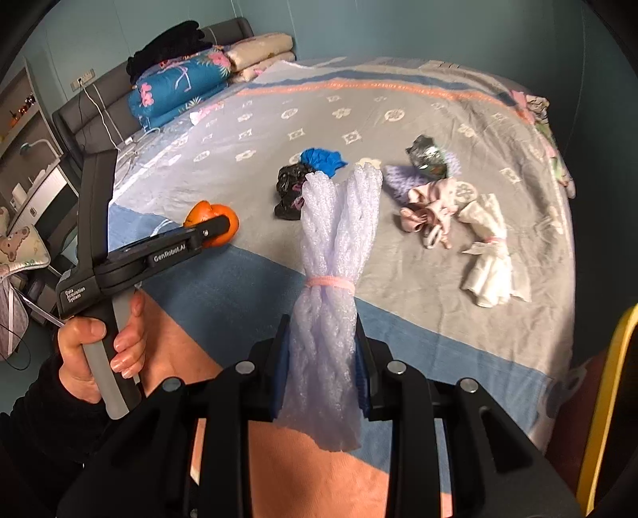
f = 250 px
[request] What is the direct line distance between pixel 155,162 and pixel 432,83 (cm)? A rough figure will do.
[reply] Around 94 centimeters.
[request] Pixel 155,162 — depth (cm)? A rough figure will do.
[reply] Around 67 centimeters.
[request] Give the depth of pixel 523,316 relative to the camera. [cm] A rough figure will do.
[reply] Around 18 centimeters.
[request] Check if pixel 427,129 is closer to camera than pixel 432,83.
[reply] Yes.
